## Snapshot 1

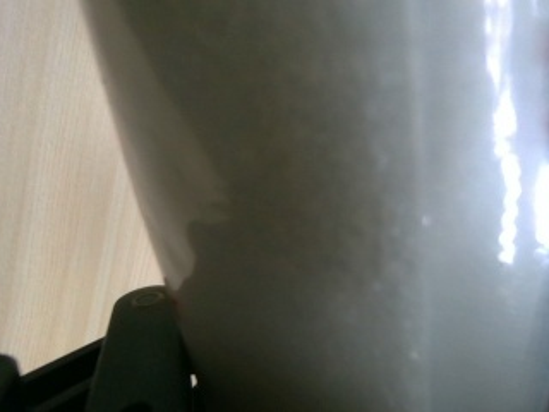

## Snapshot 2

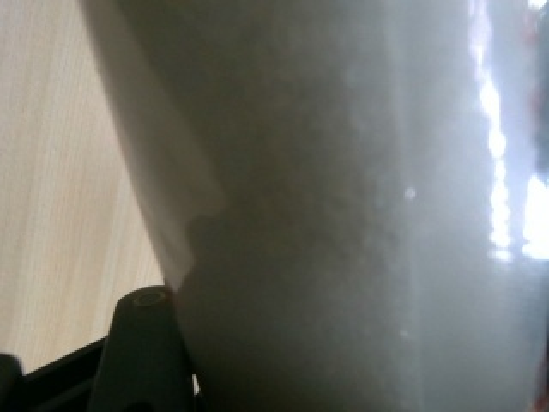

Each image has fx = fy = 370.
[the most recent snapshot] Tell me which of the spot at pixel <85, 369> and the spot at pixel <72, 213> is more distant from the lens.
The more distant is the spot at pixel <72, 213>.

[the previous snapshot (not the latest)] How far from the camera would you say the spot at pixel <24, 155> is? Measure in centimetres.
That's 18.2 centimeters.

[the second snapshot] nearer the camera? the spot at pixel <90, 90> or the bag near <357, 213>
The bag near <357, 213> is nearer the lens.

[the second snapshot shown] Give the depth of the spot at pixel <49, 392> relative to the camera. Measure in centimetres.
It's 6.9 centimeters away.

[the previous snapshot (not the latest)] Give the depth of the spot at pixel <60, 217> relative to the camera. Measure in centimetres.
20.8 centimeters or so.

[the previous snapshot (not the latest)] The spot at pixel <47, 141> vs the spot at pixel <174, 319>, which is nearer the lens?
Pretty sure it's the spot at pixel <174, 319>.

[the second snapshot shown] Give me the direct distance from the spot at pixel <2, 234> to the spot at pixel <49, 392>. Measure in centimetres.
About 14.1 centimeters, straight-line.

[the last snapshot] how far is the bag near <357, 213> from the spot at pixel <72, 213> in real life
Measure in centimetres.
Roughly 19.9 centimeters in a straight line.

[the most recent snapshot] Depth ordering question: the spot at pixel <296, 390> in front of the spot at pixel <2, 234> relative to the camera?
yes

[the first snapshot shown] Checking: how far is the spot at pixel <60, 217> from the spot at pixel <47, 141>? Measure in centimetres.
Approximately 4.1 centimeters.

